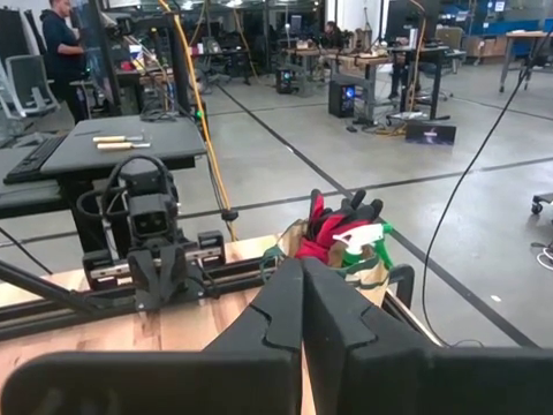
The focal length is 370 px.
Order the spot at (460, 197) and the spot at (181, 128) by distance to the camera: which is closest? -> The spot at (181, 128).
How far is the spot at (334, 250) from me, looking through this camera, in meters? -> Approximately 0.61 m.
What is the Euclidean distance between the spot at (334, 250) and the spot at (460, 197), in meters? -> Approximately 2.81 m.
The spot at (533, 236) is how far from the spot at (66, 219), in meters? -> Approximately 3.39 m.
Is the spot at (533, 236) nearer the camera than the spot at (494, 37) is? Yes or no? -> Yes.
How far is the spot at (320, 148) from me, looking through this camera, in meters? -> Approximately 4.24 m.
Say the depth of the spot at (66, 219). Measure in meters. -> Approximately 2.90 m.
